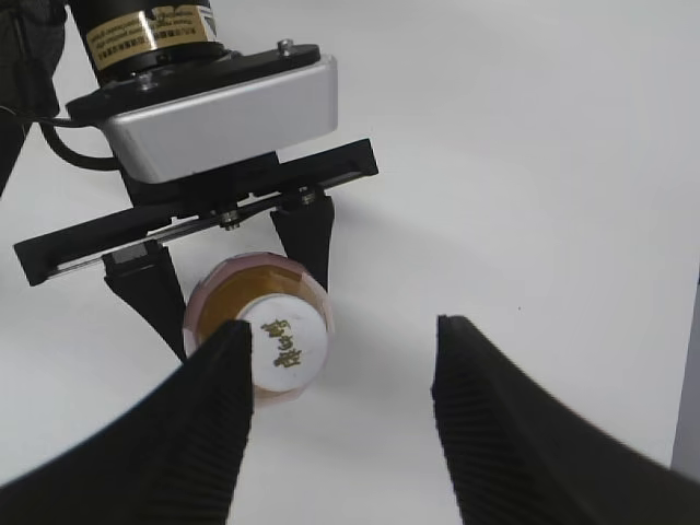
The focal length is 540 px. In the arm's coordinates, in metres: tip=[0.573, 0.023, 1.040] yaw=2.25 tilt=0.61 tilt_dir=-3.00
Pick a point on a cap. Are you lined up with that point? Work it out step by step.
Cap: pixel (283, 348)
Going straight down, the gripper lands at: (297, 339)
Offset right in the picture ≈ -0.003 m
Offset up in the picture ≈ -0.002 m
Picture right, in the arm's axes = (cos(yaw), sin(yaw)) = (cos(2.25), sin(2.25)) = (-0.628, 0.778)
Picture up, in the arm's axes = (-sin(yaw), cos(yaw)) = (-0.778, -0.628)
Move = offset right × picture right + offset up × picture up = -0.003 × (-0.628, 0.778) + (-0.002) × (-0.778, -0.628) = (0.003, -0.001) m
Target = tip + move = (0.573, 0.023) + (0.003, -0.001) = (0.576, 0.022) m
Distance to move = √(0.003² + (-0.001)²) = 0.003 m
Lined up (within 0.02 m)? 0.003 < 0.02, so yes
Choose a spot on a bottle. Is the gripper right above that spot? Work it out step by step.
Bottle: pixel (219, 301)
Going straight down, the gripper lands at: (297, 339)
Offset right in the picture ≈ -0.016 m
Offset up in the picture ≈ 0.010 m
Picture right, in the arm's axes = (cos(yaw), sin(yaw)) = (cos(2.25), sin(2.25)) = (-0.628, 0.778)
Picture up, in the arm's axes = (-sin(yaw), cos(yaw)) = (-0.778, -0.628)
Move = offset right × picture right + offset up × picture up = -0.016 × (-0.628, 0.778) + 0.010 × (-0.778, -0.628) = (0.002, -0.019) m
Target = tip + move = (0.573, 0.023) + (0.002, -0.019) = (0.575, 0.004) m
Distance to move = √(0.002² + (-0.019)²) = 0.019 m
Lined up (within 0.02 m)? 0.019 < 0.02, so yes
